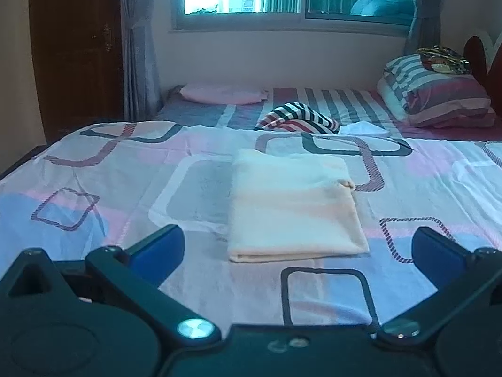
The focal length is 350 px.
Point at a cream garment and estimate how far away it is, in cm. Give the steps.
Location: (292, 208)
Opposite edges: (230, 206), (355, 204)
Span in the image = √((355 - 230)² + (206 - 204)²) = 125 px
Actual span ≈ 18.1 cm
Distance from the camera = focal length × actual span / span in the image = 350 × 18.1 / 125 = 50.7 cm
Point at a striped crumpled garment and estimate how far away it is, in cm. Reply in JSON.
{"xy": [302, 117], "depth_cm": 127.6}
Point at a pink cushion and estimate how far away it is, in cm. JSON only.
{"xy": [222, 93], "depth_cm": 194.9}
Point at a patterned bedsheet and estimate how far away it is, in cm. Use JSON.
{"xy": [473, 184], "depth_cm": 63.1}
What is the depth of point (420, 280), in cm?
40.2
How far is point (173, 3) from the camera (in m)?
2.05
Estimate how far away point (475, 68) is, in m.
2.01
